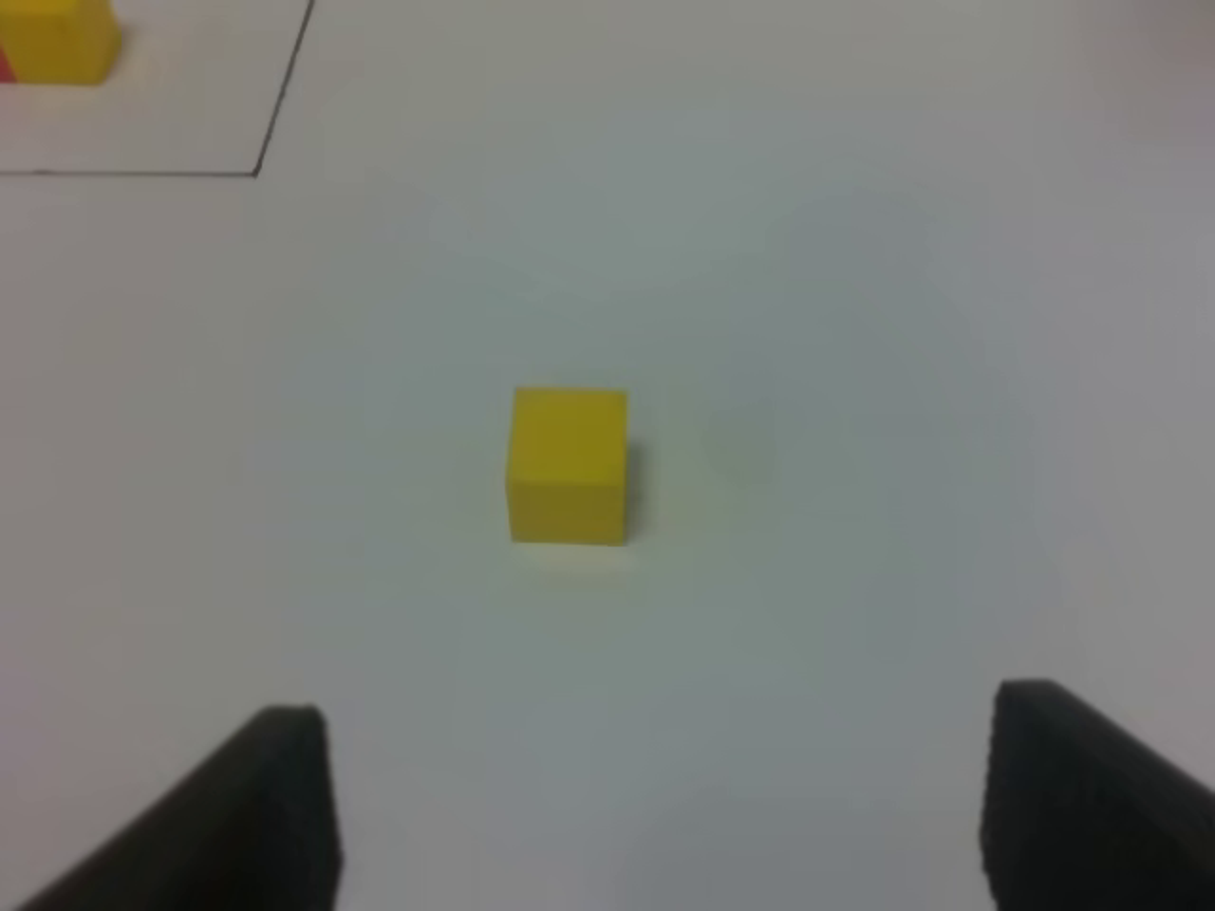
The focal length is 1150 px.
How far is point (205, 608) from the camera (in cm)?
38.8
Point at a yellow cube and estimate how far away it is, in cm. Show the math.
Location: (566, 460)
Edges: (566, 390), (566, 541)
Apparent size = 541 - 390 = 151 px
True size ~ 5.3 cm
Depth = focal length * true size / apparent size = 1150 * 5.3 / 151 = 40.4 cm
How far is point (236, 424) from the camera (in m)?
0.436
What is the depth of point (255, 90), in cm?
56.1
